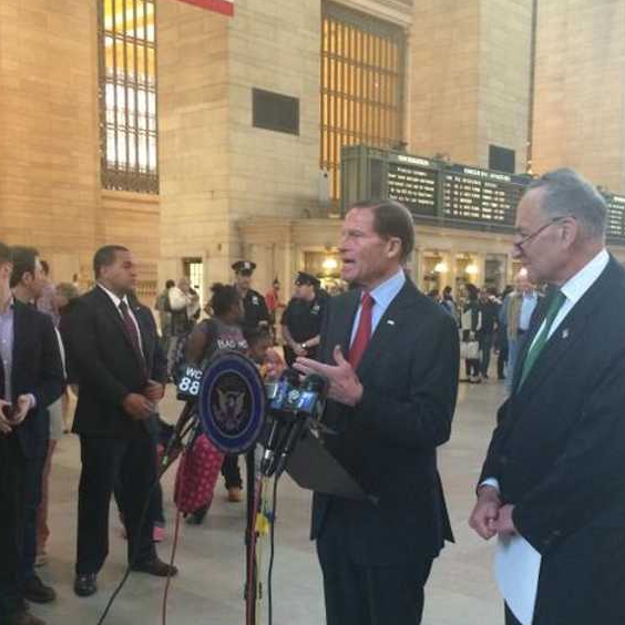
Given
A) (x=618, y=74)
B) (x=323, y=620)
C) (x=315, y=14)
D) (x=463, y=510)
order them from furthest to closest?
(x=618, y=74)
(x=315, y=14)
(x=463, y=510)
(x=323, y=620)

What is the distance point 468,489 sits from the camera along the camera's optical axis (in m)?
5.81

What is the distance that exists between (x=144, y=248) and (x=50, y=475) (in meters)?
21.6

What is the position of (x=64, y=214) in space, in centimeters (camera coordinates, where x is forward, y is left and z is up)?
(2385, 817, 324)

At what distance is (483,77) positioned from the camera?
21.1m

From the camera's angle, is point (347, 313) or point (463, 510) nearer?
point (347, 313)

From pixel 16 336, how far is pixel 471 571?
281 centimetres

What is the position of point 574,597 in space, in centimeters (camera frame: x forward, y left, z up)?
(174, -64, -69)

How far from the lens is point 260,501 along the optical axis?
1.94 meters

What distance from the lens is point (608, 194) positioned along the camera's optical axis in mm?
23353

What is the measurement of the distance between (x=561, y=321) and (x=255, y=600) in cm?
115

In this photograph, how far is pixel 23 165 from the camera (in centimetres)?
2298

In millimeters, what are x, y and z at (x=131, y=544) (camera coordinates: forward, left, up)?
(3759, 929, -1191)

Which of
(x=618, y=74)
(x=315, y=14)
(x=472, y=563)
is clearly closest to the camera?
(x=472, y=563)

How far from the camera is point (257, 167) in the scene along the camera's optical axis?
56.2 ft

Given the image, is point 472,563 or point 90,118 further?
point 90,118

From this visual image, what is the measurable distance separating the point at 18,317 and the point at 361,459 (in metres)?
2.09

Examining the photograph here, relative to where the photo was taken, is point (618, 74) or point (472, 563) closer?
point (472, 563)

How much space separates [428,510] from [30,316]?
2.27 m

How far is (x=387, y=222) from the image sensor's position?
2214 millimetres

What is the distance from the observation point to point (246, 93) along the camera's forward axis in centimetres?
1683

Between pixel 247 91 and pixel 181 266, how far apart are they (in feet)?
14.8

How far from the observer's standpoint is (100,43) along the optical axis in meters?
26.4
